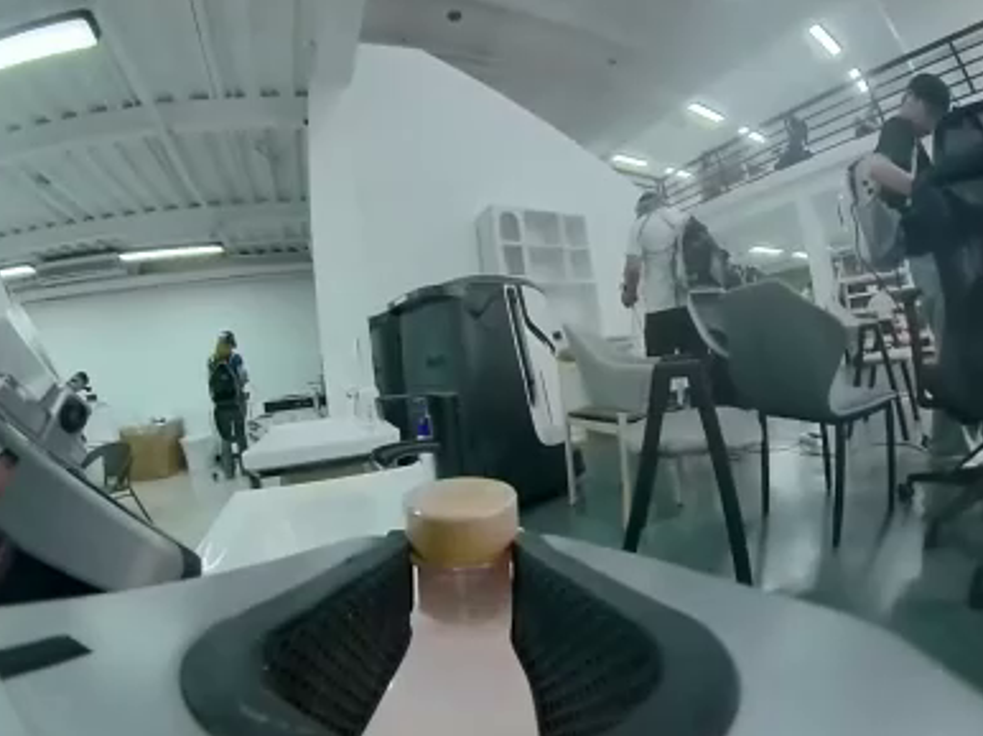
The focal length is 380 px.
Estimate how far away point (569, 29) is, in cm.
475.6
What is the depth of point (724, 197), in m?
5.273
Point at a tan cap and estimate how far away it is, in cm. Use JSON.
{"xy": [462, 515], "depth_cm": 9.9}
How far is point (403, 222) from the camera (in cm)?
286.7
